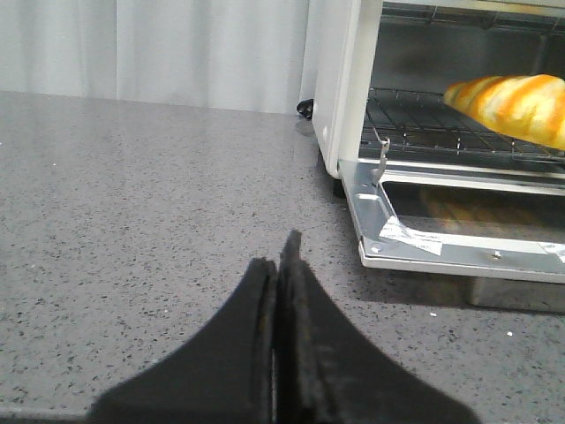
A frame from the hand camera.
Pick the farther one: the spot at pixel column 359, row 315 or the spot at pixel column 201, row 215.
spot at pixel column 201, row 215
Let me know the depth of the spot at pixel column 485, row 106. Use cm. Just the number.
39
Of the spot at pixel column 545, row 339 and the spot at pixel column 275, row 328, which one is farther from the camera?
spot at pixel column 545, row 339
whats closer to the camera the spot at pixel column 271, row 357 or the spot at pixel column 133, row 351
spot at pixel column 271, row 357
